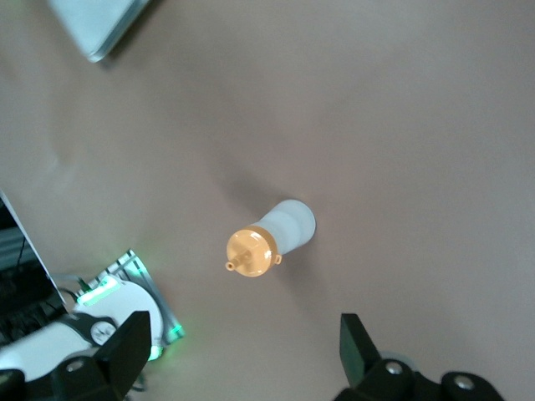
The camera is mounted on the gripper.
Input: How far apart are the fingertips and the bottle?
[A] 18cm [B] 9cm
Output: [A]
